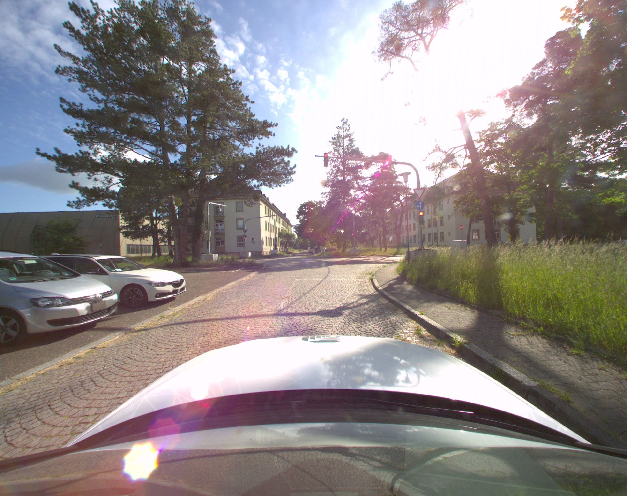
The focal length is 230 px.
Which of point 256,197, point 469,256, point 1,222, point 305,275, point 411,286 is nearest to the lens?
point 469,256

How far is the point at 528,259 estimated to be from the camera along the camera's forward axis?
4982 mm

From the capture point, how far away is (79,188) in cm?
1273

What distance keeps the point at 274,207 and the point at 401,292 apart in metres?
65.1

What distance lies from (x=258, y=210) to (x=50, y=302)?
44.6m

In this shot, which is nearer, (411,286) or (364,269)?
(411,286)

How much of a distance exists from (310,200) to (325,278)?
156 ft

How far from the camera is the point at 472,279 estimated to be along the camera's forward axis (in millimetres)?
6095

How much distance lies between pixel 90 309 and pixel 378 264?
58.3 ft

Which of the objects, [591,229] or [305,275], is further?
[591,229]

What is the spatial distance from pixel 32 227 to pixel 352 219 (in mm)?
63384

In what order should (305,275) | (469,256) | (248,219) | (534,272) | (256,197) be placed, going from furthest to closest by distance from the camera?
(248,219)
(256,197)
(305,275)
(469,256)
(534,272)

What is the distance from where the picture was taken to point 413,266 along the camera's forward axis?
10313 mm

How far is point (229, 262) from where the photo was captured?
22.2 meters

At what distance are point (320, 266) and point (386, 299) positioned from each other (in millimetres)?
12093

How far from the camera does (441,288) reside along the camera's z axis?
680cm

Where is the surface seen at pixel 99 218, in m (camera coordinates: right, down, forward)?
(-43.98, -5.66, 47.22)

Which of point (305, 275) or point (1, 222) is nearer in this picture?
point (305, 275)

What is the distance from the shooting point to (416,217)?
66.7m

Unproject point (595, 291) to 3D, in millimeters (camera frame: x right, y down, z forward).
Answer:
(4241, 673, 3590)

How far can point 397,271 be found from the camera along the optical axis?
42.0 feet

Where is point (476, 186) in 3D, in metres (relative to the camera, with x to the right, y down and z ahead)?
(10.20, -3.83, 15.12)

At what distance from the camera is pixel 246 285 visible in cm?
1043
